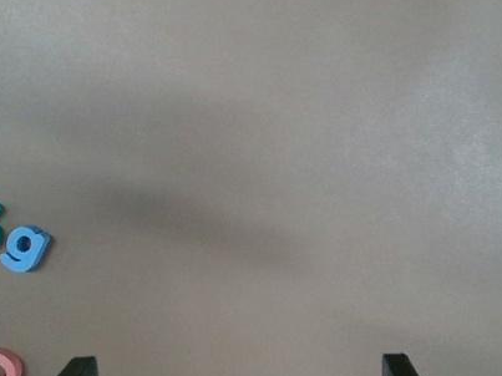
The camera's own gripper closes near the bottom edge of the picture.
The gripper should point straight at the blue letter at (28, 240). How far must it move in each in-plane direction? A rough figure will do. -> 159 millimeters left / 1 millimeter up
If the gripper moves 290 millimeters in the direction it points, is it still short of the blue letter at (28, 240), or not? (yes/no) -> No
